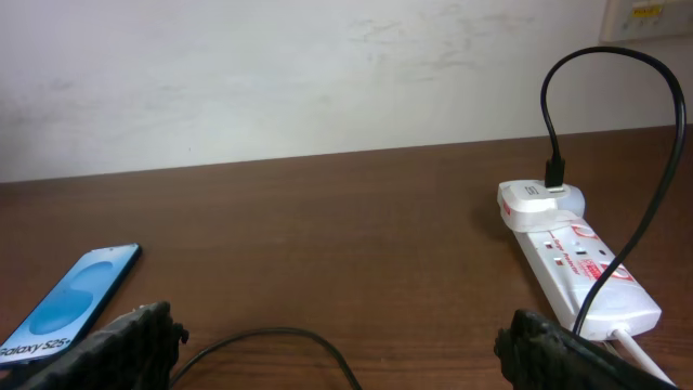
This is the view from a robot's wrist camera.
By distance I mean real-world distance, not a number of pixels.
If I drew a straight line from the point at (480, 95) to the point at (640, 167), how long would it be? about 23.8 cm
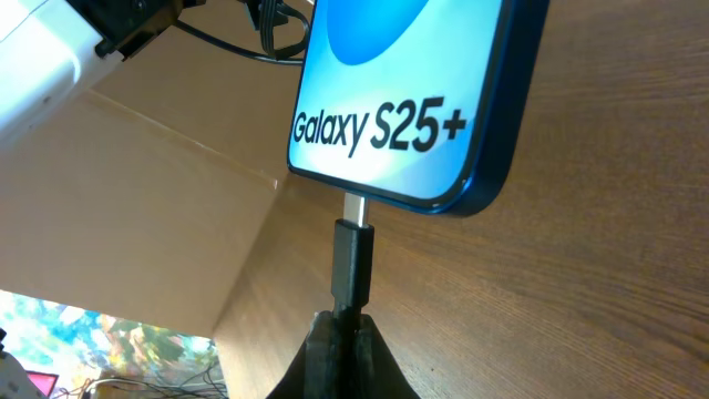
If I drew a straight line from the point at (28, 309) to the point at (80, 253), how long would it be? about 154.5 cm
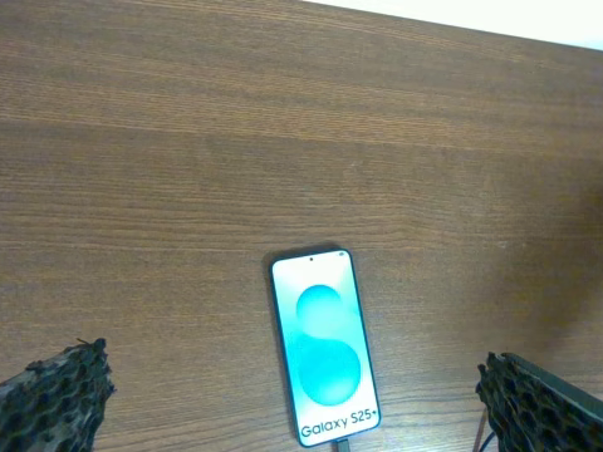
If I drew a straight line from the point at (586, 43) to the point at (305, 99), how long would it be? about 38.4 cm
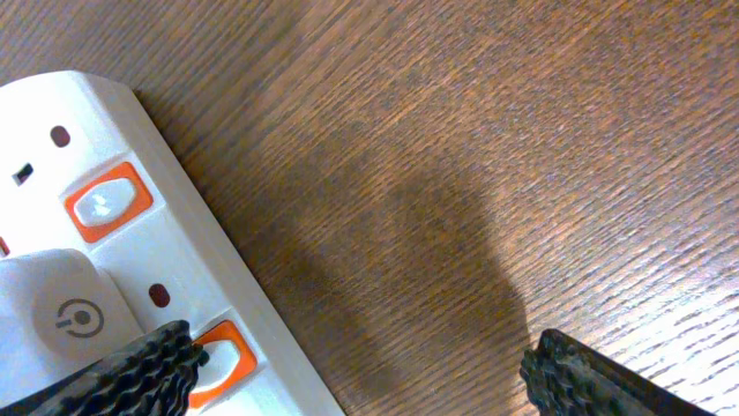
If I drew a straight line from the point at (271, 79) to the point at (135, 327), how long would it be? about 8.1 cm
